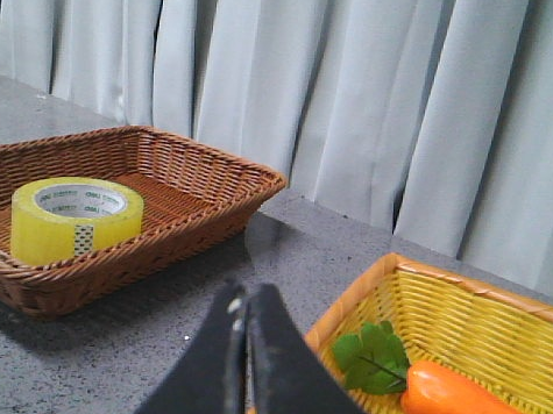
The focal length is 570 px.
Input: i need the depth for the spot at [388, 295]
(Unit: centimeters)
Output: 47.1
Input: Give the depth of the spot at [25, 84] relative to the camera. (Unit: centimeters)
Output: 108.5
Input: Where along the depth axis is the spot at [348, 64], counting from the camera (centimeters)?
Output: 67.7
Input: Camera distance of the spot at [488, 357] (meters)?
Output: 0.460
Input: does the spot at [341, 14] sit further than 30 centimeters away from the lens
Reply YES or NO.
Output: YES.
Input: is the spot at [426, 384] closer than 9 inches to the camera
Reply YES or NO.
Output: NO.
